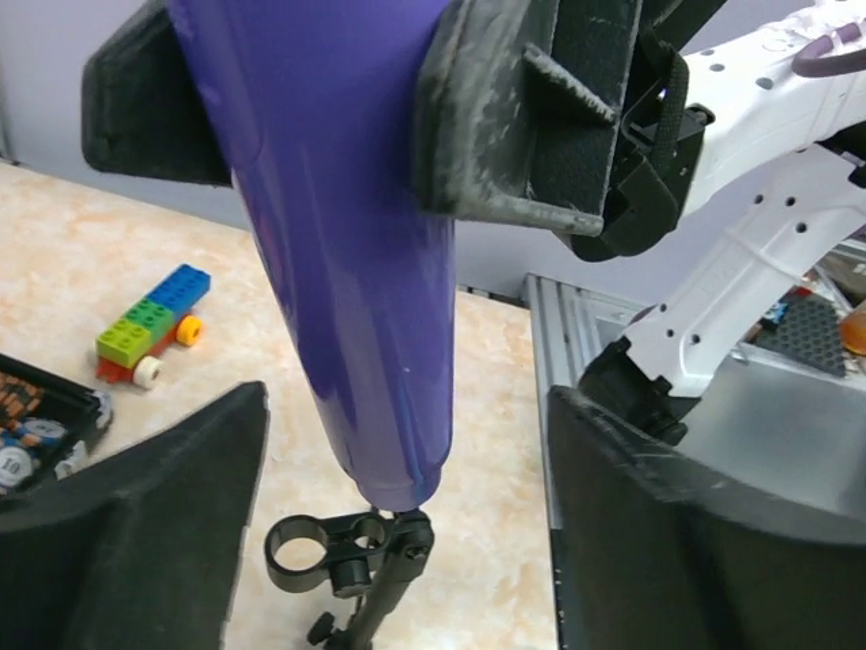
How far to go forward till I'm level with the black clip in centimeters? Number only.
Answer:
1.5
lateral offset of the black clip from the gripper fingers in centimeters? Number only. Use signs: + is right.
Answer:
-1.1
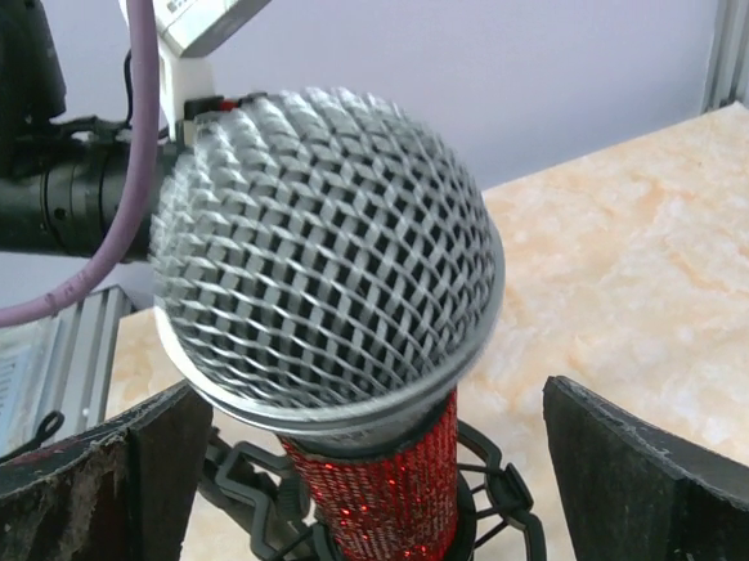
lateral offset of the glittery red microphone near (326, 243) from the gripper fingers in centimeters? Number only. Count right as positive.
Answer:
-0.4
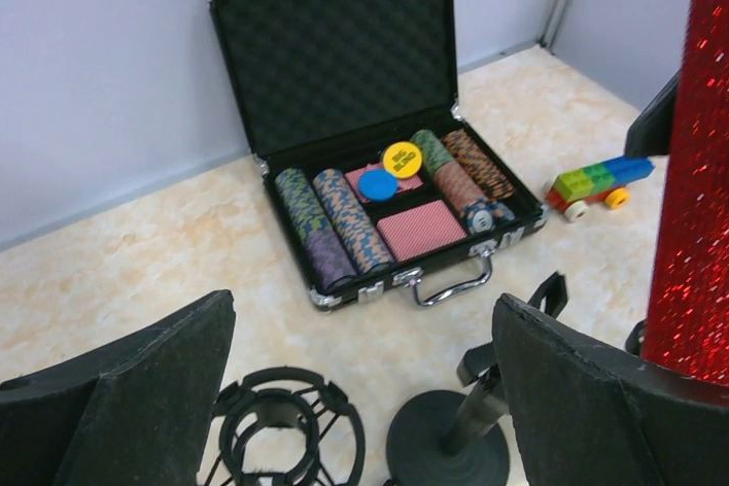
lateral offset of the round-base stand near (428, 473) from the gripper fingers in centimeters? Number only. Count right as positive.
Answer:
6.1
